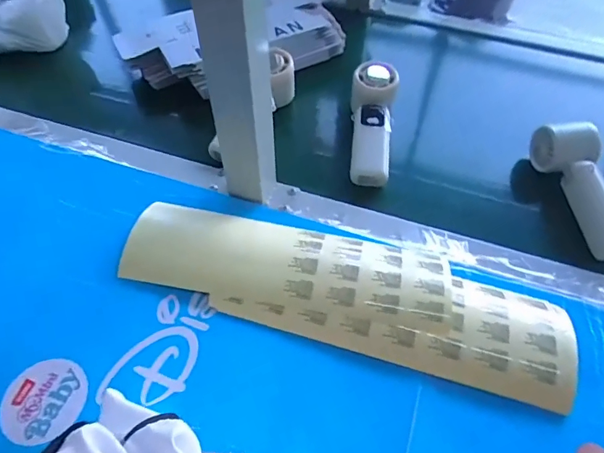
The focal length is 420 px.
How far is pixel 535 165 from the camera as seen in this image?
1.651 feet

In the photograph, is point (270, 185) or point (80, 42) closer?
point (270, 185)

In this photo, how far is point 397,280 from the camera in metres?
0.368

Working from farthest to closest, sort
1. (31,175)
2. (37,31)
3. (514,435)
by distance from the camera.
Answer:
(37,31) > (31,175) > (514,435)

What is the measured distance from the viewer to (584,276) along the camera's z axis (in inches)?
16.35

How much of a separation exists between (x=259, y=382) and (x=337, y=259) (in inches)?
4.88

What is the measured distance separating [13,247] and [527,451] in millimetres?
479

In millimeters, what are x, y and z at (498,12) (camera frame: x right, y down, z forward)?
(1088, -1188, 2319)

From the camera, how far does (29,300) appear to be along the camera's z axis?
38.2 centimetres

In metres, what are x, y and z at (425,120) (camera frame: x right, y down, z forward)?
(0.783, -0.670, 2.667)

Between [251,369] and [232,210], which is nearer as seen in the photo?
[251,369]

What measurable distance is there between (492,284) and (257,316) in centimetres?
22.2

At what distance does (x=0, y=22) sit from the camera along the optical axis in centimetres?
57.9

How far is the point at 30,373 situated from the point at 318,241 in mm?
262

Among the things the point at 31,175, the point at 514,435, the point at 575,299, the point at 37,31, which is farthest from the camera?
the point at 37,31

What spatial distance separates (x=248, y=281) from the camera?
386mm

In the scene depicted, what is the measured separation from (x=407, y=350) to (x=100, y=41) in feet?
2.104

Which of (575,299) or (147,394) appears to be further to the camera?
(575,299)

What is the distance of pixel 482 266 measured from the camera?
41.6 centimetres

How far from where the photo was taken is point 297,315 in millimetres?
366

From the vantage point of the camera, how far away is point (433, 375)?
341 millimetres

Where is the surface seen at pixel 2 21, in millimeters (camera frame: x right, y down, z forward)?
(-400, -273, 580)

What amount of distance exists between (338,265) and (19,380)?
0.899 ft
